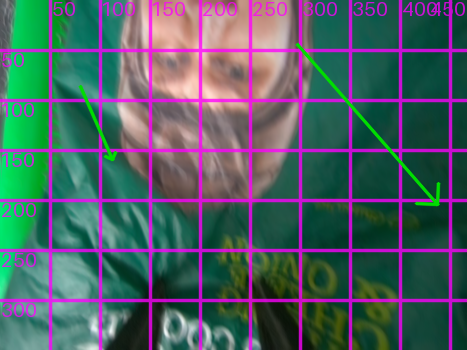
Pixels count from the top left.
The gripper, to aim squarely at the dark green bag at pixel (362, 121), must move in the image up.
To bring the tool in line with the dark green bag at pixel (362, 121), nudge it right.
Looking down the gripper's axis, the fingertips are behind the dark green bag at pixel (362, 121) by 2.6 centimeters.
